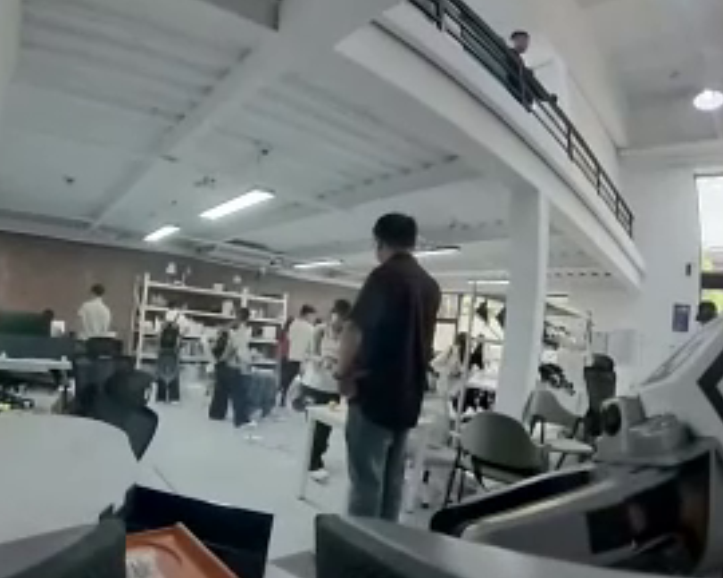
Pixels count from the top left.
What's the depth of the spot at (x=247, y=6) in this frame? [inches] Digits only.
61.2
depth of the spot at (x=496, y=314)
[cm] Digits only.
412.5
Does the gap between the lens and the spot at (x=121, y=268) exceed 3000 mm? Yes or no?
yes
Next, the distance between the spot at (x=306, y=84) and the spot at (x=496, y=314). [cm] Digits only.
277.4
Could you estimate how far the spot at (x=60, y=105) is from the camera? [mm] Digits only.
2255
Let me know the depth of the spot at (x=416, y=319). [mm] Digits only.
1726
